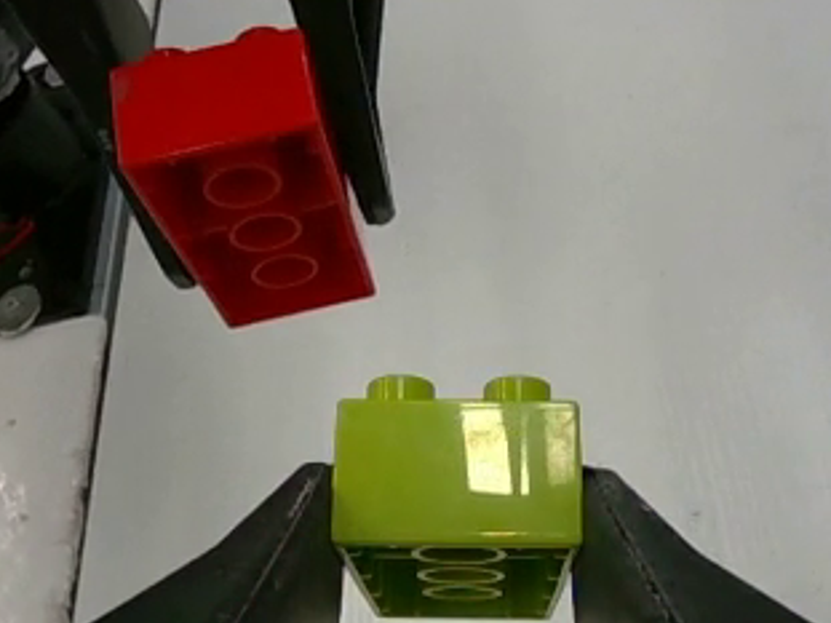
Input: If the picture were mirrored top-to-bottom, would the red lego at (x=225, y=151) then sit nearer the top edge than the lime green lego at (x=455, y=490)?
A: yes
B: no
Output: B
Input: In a y-up frame laid over the photo, is the y component of the offset vector from the lime green lego at (x=455, y=490) toward the red lego at (x=225, y=151) positive or negative?
A: negative
B: positive
Output: B
Input: If the arm must stay on the far side of the lime green lego at (x=455, y=490) from the red lego at (x=225, y=151), which side of the lime green lego at (x=455, y=490) should it be on, right or left?
A: right
B: left
Output: A
Input: Sweeping your eyes across this photo in one direction, from which side, left or right, should you start so that the lime green lego at (x=455, y=490) is seen before the red lego at (x=225, y=151)?
A: left
B: right
Output: B
